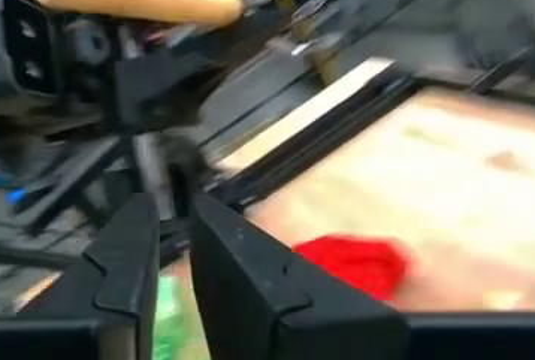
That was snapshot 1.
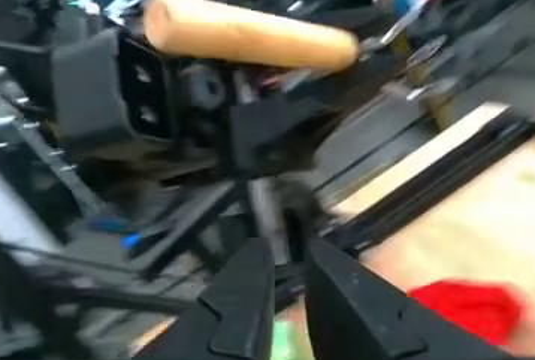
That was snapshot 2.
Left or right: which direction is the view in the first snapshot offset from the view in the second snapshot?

Right

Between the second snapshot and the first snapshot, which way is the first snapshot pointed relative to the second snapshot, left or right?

Right

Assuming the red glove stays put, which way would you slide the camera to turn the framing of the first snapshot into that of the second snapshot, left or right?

Left

